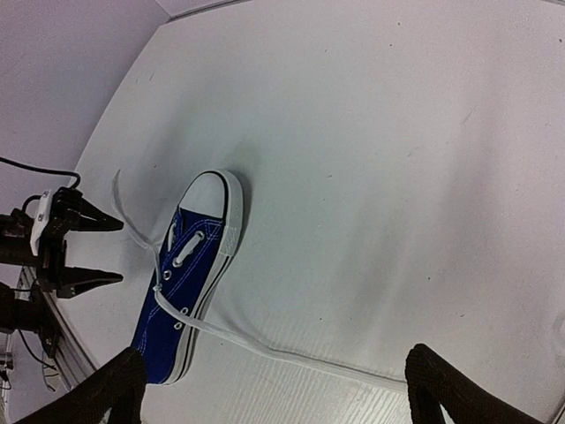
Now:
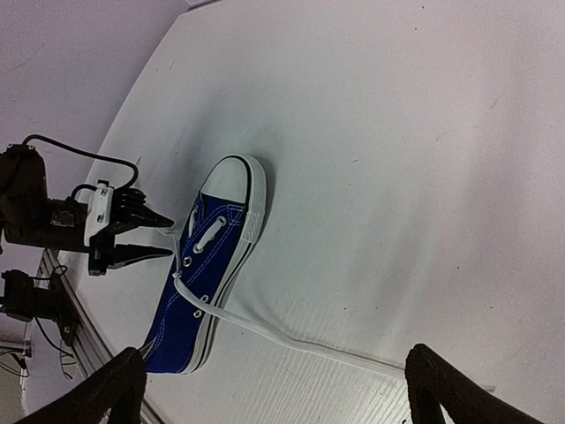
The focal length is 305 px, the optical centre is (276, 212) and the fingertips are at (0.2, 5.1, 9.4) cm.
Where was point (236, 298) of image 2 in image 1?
[215, 310]
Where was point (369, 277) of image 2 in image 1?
[344, 288]
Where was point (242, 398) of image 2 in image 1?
[223, 407]
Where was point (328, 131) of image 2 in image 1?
[305, 145]
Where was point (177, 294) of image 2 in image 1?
[158, 307]
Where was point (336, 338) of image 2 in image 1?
[313, 348]
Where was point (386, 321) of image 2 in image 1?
[361, 330]
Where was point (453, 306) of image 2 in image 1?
[426, 316]
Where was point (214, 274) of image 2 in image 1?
[194, 287]
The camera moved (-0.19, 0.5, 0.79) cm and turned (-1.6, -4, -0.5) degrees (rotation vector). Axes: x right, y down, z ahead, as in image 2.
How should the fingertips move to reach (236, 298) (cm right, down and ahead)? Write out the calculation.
Same point in image 1: (215, 310)
Lens distortion: small
With the camera's turn undone = (215, 310) rotated by (1.6, 4, 0.5) degrees = (236, 299)
Disparity in y = 299 - 298 = 1 px, too small to triangulate
Depth: about 30.4 cm
Right of the camera: about -4.1 cm
Down from the camera: about 8.8 cm
From the fingertips = (right, down, depth) - fingertips = (-4.1, 8.8, 30.4) - (0.2, 5.1, 9.4) = (-4.3, 3.7, 21.0) cm
Would closing now pinch that exact spot? no
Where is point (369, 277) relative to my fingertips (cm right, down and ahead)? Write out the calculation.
Same point in image 1: (344, 288)
Lens distortion: small
With the camera's turn undone = (344, 288) rotated by (1.6, 4, 0.5) degrees = (366, 281)
Disparity in y = 281 - 277 = 4 px, too small to triangulate
Depth: about 24.0 cm
Right of the camera: about 7.7 cm
Down from the camera: about 5.3 cm
From the fingertips = (right, down, depth) - fingertips = (7.7, 5.3, 24.0) - (0.2, 5.1, 9.4) = (7.5, 0.2, 14.6) cm
Would closing now pinch that exact spot? no
